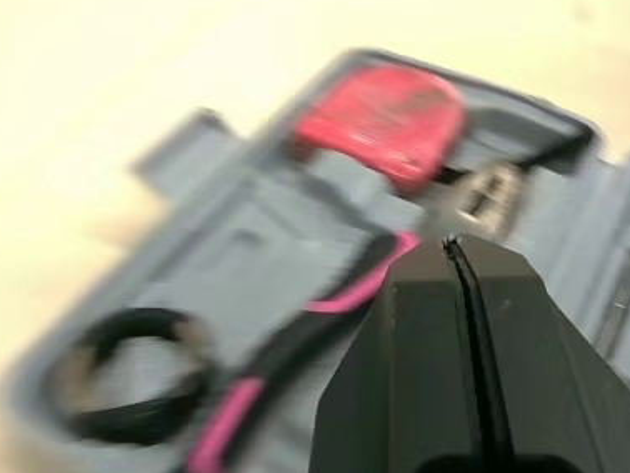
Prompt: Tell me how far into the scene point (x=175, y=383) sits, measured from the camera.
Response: 18.9 centimetres

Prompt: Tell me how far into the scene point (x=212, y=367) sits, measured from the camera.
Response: 19.2 centimetres

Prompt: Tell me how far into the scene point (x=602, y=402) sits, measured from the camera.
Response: 6.2 centimetres

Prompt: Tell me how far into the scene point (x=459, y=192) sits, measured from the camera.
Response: 22.9 centimetres

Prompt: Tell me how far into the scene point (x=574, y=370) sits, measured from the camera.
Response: 6.5 centimetres

